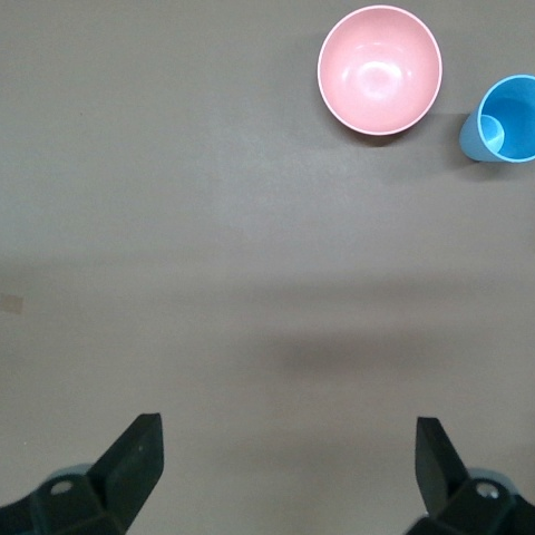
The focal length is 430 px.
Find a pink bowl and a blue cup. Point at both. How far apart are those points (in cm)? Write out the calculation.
Pink bowl: at (379, 58), depth ≈ 49.7 cm
Blue cup: at (513, 127), depth ≈ 49.8 cm
Gap in the image plane ≈ 17.5 cm
Depth gap = 49.8 − 49.7 = 0.1 cm
Distance = √(gap in the image plane² + depth gap²) = √(17.5² + 0.1²) = 17.5 cm
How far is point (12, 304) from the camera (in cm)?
55.6
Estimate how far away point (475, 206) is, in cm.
53.4
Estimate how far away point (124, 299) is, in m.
0.554
